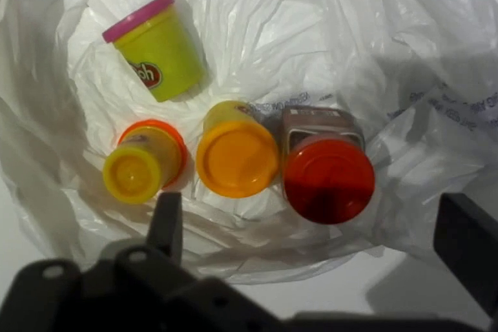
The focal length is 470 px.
The pink-lidded tub seen at (161, 50) — how wide is it in reality (cm)? Just the number. -> 4.2
camera to the yellow tub seen at (135, 166) distance pls
(Unit: cm) Just the number. -> 29.2
Checking: how far is the orange tub seen at (238, 156) from my camera right now (cm)? Just the number. -> 27.7
Please estimate how far the pink-lidded tub seen at (161, 50) lies from the orange tub seen at (238, 156). (Unit: cm) Just the number. -> 7.9
